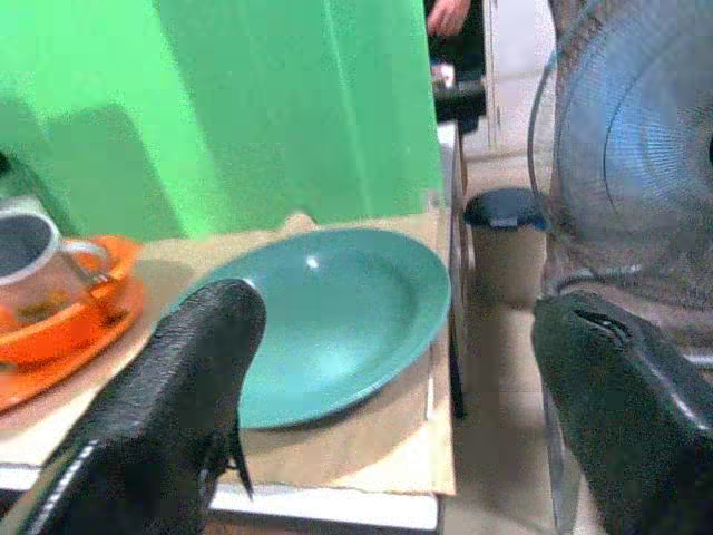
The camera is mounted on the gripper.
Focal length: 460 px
how far away is the teal plate at (335, 312) from the camera in this shot
Report lengths in cm. Roughly is fine.
36 cm.
From this vantage point, how far off is the spot at (378, 321)? Report lengths in cm. Roughly is fine.
34 cm.
Let me know the depth of the spot at (263, 457). Report lengths in cm. Roughly is fine.
27 cm.
From where this photo was taken, how far away is the spot at (292, 470)? Report lengths in cm. Roughly is fine.
26 cm.
As seen in the photo, which lies farther from the camera: the spot at (123, 91) or the spot at (341, 497)?
The spot at (123, 91).
Camera-wise, the spot at (352, 444) or the spot at (114, 95), which is closer?
The spot at (352, 444).
How far apart are the teal plate at (335, 312) and the spot at (114, 95) in real space, point to point? Report lengths in cm. Roughly is fine.
37 cm.
